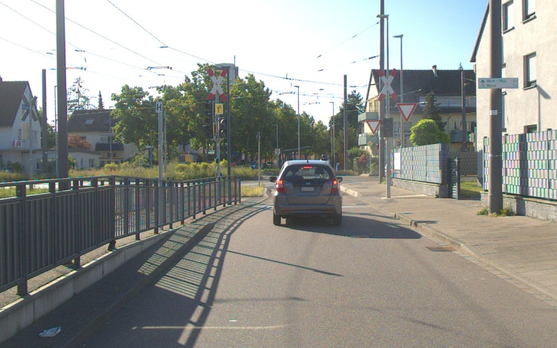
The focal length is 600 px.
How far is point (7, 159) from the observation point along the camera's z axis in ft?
219

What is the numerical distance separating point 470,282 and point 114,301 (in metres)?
4.48

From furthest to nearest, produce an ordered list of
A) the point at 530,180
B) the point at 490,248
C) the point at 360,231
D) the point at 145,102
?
the point at 145,102, the point at 530,180, the point at 360,231, the point at 490,248

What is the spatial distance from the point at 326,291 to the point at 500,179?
356 inches

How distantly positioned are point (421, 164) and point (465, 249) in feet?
48.4

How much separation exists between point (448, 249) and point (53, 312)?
7.05m

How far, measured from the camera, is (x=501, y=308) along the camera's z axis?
20.9 ft

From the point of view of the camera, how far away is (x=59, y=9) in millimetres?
6935

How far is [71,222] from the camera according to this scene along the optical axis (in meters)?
6.62

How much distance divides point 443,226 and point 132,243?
698cm

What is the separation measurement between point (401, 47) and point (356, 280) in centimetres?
3003

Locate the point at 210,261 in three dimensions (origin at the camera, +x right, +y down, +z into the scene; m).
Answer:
(-1.04, 1.28, 9.25)

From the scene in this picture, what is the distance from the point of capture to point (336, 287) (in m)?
7.45

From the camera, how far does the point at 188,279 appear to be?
792cm

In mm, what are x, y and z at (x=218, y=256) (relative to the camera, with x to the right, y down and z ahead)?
(-960, 1265, 9670)

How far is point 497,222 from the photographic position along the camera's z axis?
13088mm

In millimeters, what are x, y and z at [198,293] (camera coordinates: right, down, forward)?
(-919, 1325, 7014)

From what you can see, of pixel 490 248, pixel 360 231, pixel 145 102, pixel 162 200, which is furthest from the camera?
pixel 145 102

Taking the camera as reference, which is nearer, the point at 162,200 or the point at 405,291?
the point at 405,291

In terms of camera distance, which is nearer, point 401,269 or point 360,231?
point 401,269

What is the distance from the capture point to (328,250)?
10560mm

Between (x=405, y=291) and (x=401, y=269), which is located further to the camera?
(x=401, y=269)

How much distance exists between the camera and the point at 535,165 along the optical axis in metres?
13.6
